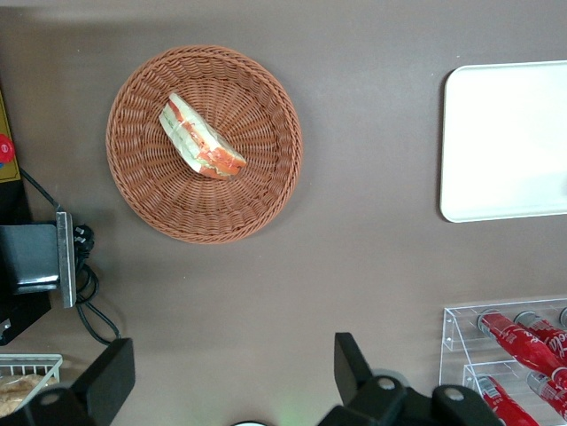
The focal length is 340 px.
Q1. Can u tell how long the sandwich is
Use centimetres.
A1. 14.7 centimetres

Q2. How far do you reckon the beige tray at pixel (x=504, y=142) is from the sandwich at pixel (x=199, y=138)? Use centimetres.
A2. 51.7 centimetres

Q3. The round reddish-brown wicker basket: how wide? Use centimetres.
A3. 29.1 centimetres

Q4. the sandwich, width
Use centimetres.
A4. 5.7 centimetres

